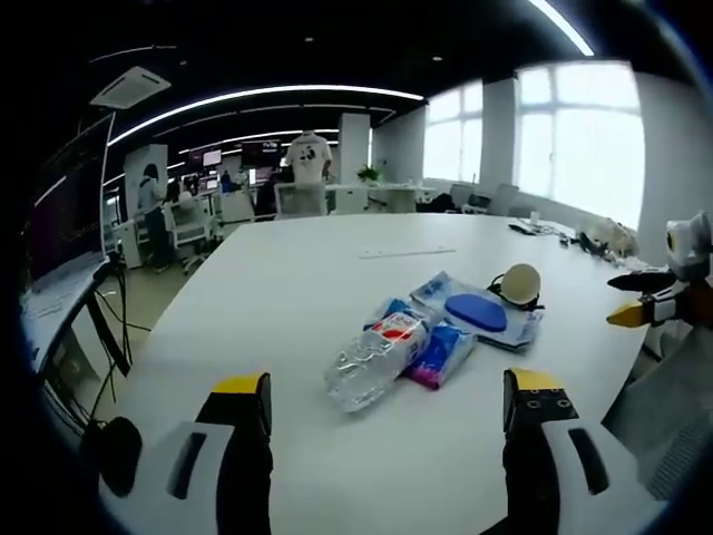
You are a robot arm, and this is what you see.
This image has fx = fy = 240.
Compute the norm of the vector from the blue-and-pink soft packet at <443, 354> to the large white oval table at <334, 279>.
A string stretched from the blue-and-pink soft packet at <443, 354> to the large white oval table at <334, 279> would measure 1.0 feet.

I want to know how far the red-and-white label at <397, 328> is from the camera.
The red-and-white label at <397, 328> lies at roughly 0.8 feet from the camera.

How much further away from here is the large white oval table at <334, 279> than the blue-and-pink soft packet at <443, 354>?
The large white oval table at <334, 279> sits deeper in the scene than the blue-and-pink soft packet at <443, 354>, by 0.7 feet.

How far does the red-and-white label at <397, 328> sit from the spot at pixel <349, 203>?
The 3D distance between the spot at pixel <349, 203> and the red-and-white label at <397, 328> comes to 10.3 feet.

